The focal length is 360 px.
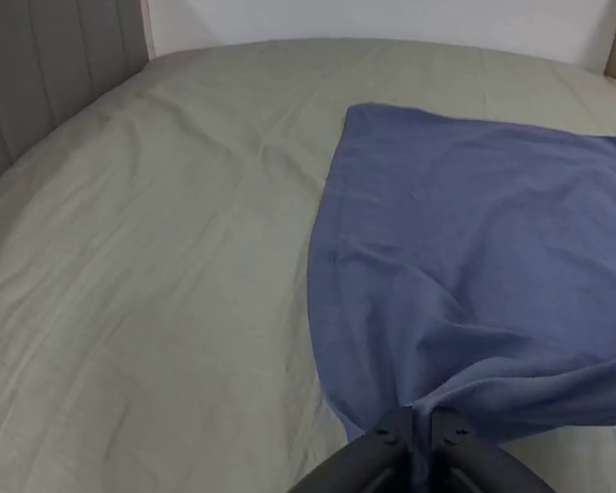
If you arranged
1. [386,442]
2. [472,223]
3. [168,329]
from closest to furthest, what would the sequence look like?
[386,442] → [168,329] → [472,223]

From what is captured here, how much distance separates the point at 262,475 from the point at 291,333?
0.092 meters

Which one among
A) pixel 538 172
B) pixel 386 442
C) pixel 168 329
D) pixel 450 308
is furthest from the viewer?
pixel 538 172

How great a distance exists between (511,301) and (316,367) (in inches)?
5.52

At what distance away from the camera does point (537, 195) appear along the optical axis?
0.312 metres

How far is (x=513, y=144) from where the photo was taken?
0.393 m

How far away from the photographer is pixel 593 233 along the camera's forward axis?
263 millimetres

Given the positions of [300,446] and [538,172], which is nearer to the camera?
[300,446]

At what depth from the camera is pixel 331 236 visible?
296mm

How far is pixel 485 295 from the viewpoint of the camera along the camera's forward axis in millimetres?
230

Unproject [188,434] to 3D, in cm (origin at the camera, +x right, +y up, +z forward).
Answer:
(-7.6, -10.5, 19.2)

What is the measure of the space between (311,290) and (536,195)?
0.246 m

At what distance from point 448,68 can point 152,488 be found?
2.660 feet

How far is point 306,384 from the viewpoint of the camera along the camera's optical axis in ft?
0.675

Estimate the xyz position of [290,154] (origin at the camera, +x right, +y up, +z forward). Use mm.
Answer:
(-23, 102, 408)

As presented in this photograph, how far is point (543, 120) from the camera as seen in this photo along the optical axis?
46.4cm

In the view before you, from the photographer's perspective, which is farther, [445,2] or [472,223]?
[445,2]

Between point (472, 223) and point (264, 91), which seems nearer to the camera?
point (472, 223)

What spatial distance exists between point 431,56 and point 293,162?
607 mm

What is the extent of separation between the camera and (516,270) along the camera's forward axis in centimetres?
24.3

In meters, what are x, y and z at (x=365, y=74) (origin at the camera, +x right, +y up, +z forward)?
(0.093, 0.325, 0.637)

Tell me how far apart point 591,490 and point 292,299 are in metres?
0.225

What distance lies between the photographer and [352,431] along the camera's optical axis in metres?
0.176
